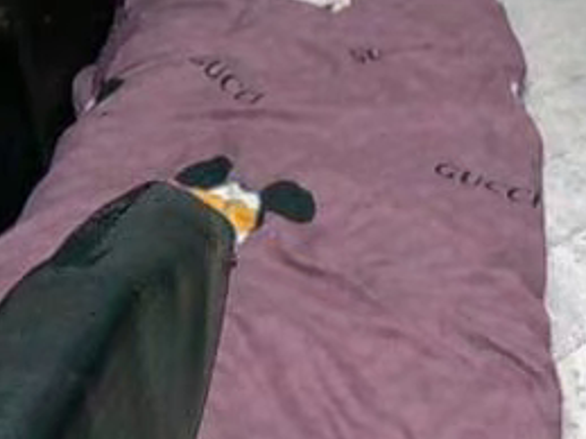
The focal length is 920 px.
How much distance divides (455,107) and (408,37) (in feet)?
0.544

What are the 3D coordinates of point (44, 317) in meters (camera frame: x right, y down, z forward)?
(-0.018, 0.007, 0.073)

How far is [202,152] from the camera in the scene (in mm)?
891

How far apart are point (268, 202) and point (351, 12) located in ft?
1.275

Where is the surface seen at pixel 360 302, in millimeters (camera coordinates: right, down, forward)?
(52, 62, 694)

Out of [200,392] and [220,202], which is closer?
[200,392]

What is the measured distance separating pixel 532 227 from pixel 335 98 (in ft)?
0.893

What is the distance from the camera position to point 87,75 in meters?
1.332

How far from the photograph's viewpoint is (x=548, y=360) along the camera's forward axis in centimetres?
63.3

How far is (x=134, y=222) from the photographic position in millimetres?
89

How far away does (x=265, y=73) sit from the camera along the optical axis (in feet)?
3.281

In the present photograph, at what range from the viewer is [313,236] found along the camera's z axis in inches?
30.31

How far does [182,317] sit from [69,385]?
21 millimetres

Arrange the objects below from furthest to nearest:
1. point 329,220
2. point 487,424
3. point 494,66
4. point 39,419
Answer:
point 494,66 → point 329,220 → point 487,424 → point 39,419

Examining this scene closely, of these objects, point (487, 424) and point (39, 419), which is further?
point (487, 424)

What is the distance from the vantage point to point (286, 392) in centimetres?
63.0

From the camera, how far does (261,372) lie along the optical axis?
0.648 m

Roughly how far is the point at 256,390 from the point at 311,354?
0.045 m

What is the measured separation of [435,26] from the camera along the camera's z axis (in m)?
1.077

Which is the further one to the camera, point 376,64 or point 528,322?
point 376,64

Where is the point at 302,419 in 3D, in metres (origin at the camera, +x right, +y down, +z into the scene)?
(0.007, 0.130, 0.611)

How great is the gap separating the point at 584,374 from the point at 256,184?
336 mm

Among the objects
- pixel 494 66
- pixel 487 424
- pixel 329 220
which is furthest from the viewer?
pixel 494 66
